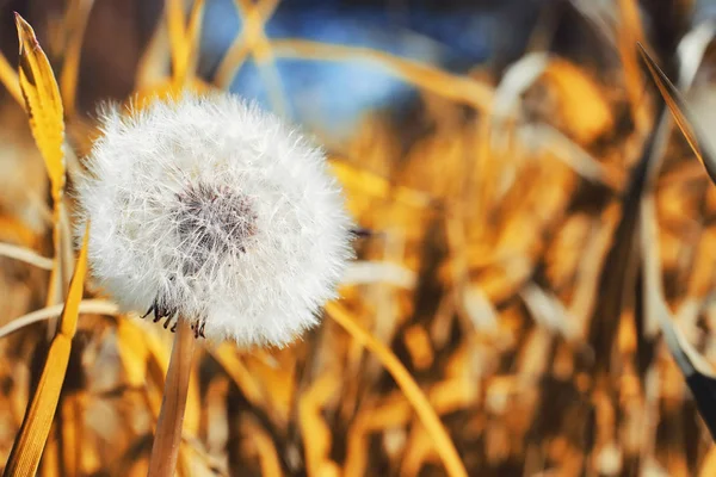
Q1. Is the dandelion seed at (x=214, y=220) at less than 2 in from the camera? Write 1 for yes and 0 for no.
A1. 0

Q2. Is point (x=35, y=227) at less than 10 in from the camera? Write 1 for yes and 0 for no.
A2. 1

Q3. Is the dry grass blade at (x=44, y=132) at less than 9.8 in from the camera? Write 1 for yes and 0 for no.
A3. 1

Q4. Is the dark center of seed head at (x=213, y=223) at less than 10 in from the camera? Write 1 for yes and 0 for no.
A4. 1

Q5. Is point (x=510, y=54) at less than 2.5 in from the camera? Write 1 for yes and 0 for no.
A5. 0

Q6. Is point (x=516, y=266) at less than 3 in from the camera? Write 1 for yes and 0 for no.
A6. 0

